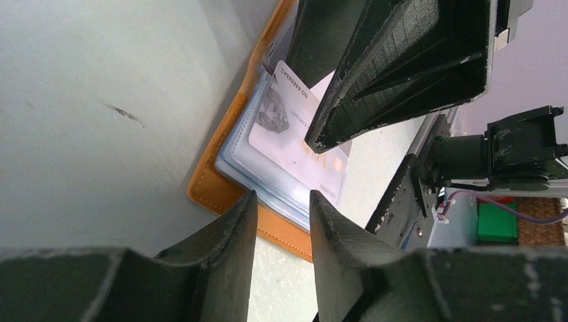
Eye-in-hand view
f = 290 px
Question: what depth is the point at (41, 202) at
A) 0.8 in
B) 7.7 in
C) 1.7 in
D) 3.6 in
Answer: D

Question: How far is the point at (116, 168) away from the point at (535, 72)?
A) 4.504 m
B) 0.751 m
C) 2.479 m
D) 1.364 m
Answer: B

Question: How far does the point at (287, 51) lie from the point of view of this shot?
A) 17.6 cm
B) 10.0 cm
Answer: A

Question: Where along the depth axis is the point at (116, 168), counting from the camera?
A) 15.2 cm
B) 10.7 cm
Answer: B

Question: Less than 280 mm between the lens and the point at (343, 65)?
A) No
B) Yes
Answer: B

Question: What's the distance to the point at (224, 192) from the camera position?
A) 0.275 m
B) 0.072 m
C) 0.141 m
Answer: C

